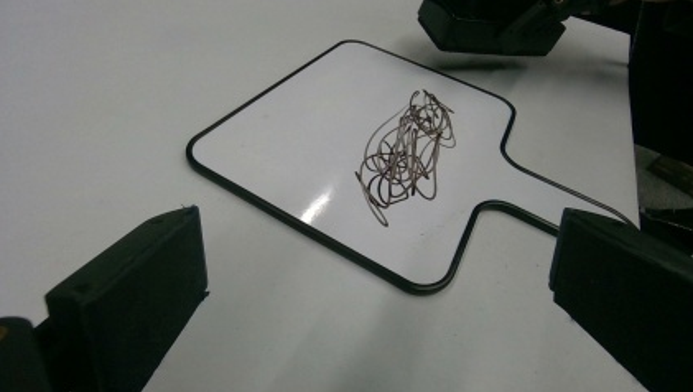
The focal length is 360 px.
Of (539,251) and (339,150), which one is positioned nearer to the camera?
(539,251)

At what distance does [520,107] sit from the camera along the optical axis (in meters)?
0.289

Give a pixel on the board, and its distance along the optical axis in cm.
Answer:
(285,139), 21.7 cm

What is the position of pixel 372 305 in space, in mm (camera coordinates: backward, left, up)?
(-155, -11, -48)

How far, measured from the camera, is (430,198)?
201mm

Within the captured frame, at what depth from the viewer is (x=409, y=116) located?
252mm

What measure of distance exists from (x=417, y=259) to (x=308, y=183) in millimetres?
70

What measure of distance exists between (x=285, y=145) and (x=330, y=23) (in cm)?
19.0

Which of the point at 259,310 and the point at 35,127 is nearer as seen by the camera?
the point at 259,310

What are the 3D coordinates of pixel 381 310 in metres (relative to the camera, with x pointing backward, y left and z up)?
(-0.154, -0.015, -0.050)

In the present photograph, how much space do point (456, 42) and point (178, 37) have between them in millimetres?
222

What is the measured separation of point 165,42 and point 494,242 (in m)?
0.280

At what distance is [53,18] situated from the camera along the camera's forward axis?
27.7 centimetres

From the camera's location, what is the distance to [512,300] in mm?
167

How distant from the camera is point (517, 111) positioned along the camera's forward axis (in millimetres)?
285

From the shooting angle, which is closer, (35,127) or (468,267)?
(468,267)

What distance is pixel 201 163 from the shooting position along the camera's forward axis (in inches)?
7.64

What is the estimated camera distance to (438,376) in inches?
5.49
